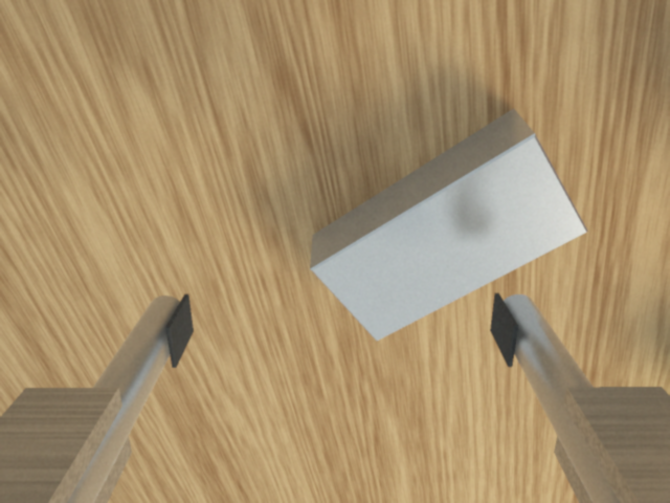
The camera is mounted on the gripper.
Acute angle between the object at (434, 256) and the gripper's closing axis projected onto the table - 36 deg
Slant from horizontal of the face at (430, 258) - 0 deg
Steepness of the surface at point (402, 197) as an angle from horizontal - 90 deg
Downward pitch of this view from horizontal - 56 deg
